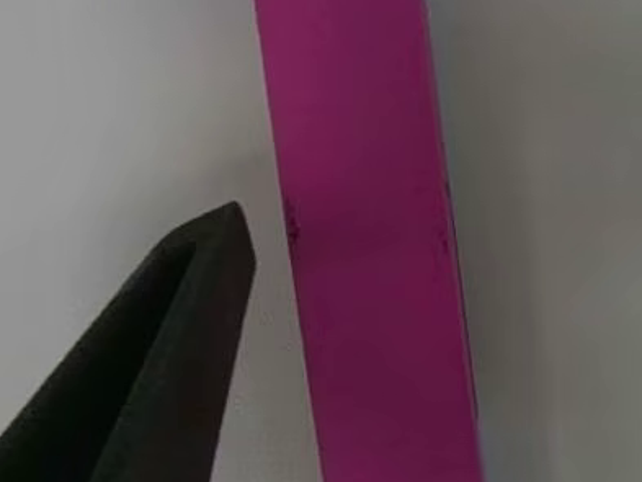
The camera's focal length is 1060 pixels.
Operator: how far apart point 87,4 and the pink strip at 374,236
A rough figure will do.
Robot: ~5cm
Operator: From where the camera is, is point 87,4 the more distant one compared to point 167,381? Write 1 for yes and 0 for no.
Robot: 1
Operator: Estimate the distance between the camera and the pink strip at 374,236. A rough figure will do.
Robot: ~13cm
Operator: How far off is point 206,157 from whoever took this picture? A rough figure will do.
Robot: ~15cm
